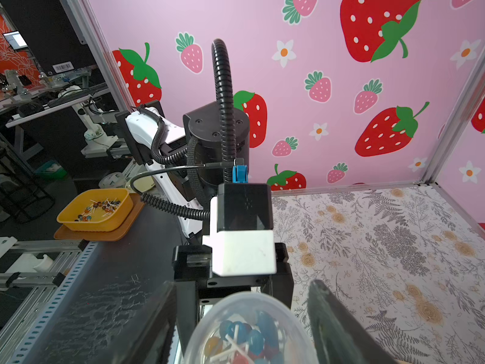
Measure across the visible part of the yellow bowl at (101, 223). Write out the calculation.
Physical span: about 25.9 cm
Edge pixels: (61, 211), (131, 209)
Span in the image = sqrt((131 - 61)^2 + (211 - 209)^2) = 70 px
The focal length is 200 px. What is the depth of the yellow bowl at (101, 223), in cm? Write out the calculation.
Distance = focal length * physical span / span in the image = 200 * 25.9 / 70 = 74.0 cm
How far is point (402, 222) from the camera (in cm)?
62.5
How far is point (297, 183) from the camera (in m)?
0.82
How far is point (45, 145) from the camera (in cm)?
115.7
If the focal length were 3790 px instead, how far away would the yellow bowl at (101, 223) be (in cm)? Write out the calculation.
Distance = focal length * physical span / span in the image = 3790 * 25.9 / 70 = 1402.3 cm
